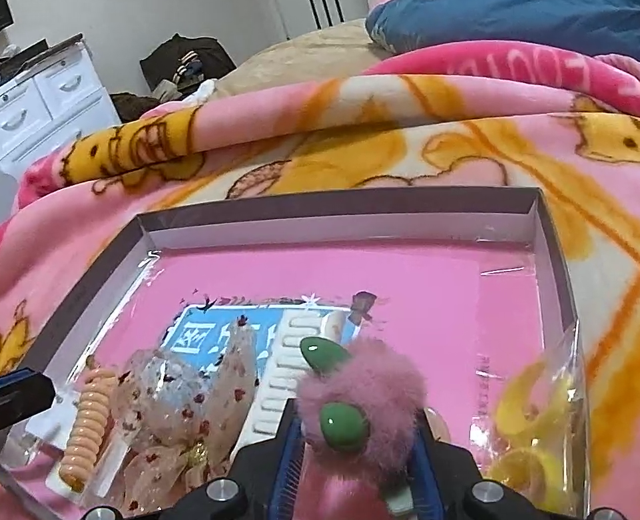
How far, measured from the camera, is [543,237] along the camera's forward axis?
194mm

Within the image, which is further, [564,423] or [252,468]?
[564,423]

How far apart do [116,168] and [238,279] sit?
287 millimetres

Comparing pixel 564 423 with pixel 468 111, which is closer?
pixel 564 423

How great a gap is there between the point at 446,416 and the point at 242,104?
0.361m

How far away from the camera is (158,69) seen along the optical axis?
6.232 feet

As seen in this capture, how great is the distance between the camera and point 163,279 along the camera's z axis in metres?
0.298

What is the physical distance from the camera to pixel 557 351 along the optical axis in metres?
0.128

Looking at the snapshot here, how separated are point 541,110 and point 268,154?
0.280m

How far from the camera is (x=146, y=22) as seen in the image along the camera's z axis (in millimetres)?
1877

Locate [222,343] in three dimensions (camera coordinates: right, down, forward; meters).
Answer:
(-0.056, 0.046, 0.224)

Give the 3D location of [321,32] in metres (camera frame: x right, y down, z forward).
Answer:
(-0.010, -0.811, 1.290)

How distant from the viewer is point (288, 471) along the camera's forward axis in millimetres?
81

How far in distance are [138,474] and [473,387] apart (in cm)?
15.2

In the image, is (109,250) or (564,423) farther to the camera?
(109,250)

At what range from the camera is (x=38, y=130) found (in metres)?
1.108

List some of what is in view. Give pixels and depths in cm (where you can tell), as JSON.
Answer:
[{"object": "clear spotted bow", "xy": [196, 401]}, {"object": "white comb", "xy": [282, 374], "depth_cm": 15.2}]

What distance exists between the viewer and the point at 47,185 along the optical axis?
45.5cm
